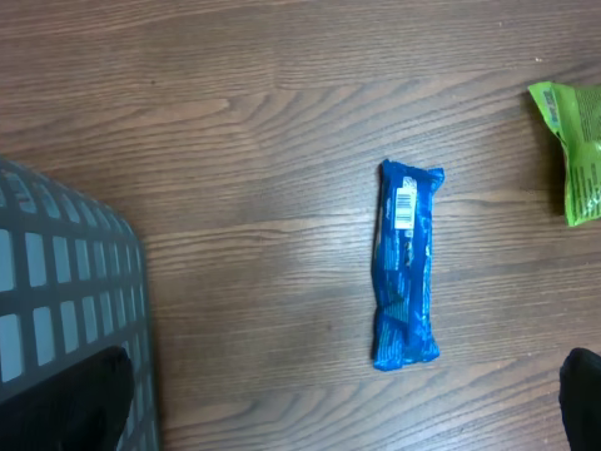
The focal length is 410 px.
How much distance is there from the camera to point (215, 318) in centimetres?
39.0

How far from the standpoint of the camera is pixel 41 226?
0.22m

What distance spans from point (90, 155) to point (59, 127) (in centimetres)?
4.1

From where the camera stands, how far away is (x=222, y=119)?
0.40 meters

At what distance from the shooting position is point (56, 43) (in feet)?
1.36

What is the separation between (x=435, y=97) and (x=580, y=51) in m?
0.16

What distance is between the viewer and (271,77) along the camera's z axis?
0.40 m

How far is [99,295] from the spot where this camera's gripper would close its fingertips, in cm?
22.4

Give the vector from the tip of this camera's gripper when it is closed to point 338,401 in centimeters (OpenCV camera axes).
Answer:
(2.8, 13.2, 28.5)

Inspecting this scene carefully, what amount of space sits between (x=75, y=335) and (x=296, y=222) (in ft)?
0.68

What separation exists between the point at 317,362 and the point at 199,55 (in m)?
0.32

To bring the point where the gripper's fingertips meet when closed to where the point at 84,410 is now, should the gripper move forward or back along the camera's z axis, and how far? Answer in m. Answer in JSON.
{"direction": "back", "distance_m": 0.018}

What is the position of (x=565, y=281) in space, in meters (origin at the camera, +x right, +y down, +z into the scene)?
(0.261, 0.055, 0.375)

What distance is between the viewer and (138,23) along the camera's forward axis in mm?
411

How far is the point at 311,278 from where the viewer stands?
388 millimetres

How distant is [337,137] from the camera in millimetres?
395

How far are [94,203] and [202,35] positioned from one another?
20.2 cm

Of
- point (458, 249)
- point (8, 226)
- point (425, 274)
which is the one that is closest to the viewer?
point (8, 226)

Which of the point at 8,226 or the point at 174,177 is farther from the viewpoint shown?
the point at 174,177

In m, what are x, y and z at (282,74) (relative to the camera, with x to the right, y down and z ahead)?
(-0.017, -0.148, 0.402)

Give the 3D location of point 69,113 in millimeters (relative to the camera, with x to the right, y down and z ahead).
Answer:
(-218, -107, 408)

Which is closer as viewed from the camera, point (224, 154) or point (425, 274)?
point (425, 274)

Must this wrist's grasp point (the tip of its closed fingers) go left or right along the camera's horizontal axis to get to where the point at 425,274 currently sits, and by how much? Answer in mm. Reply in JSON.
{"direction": "right", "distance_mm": 103}

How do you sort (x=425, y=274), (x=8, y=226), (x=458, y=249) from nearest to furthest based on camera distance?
(x=8, y=226), (x=425, y=274), (x=458, y=249)

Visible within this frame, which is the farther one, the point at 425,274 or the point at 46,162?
the point at 46,162

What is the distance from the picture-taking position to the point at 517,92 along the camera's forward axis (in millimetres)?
389

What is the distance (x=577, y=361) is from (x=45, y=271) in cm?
22.7
